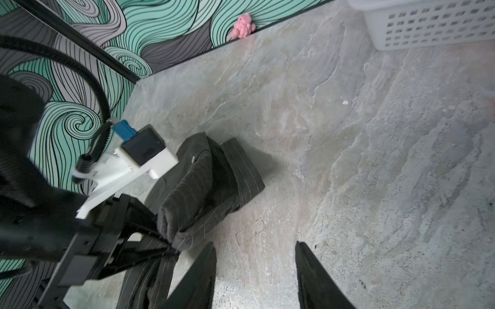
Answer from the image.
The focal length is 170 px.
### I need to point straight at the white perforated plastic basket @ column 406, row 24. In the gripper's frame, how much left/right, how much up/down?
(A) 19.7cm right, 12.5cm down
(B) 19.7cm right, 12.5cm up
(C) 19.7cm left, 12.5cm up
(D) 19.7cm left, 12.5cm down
B

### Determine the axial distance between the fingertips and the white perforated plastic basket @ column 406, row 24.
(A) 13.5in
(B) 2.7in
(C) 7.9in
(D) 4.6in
C

